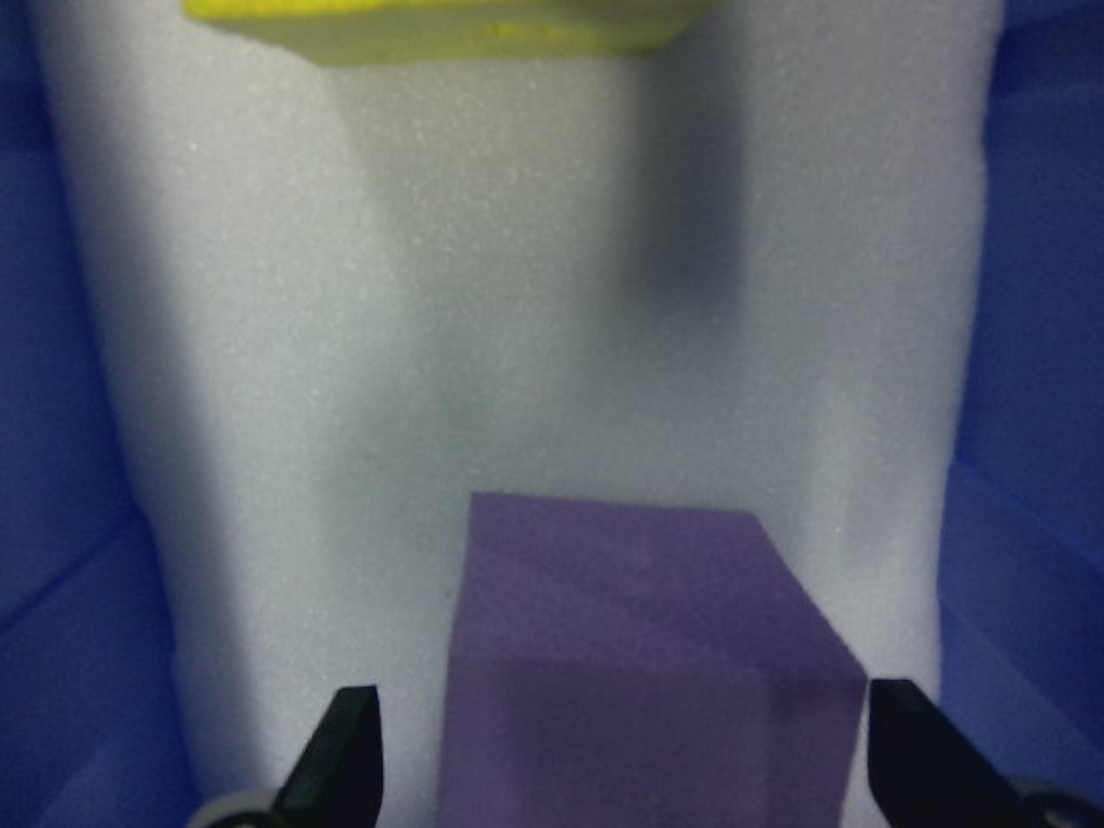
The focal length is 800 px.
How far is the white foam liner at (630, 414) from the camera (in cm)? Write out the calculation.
Real size ≈ 17.2 cm
Edges: (119, 414), (956, 414)
Size in pixels = 956 - 119 = 837 px
Depth = focal length · real size / size in pixels = 800 · 17.2 / 837 = 16.4 cm
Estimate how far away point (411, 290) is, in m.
0.158
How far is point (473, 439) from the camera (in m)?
0.167
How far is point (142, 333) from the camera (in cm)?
15.8
